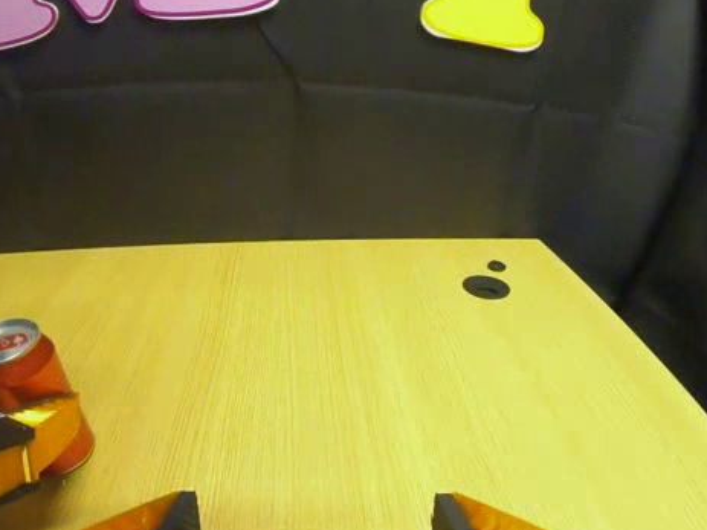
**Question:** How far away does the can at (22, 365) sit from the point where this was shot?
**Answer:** 20.7cm.

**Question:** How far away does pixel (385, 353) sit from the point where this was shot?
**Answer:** 40.6cm.

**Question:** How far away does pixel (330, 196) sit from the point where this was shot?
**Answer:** 58.1cm.

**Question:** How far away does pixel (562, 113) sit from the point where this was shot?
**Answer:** 55.8cm.

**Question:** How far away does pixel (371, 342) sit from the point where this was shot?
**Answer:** 42.0cm.

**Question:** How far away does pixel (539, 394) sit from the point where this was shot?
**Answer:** 36.7cm.

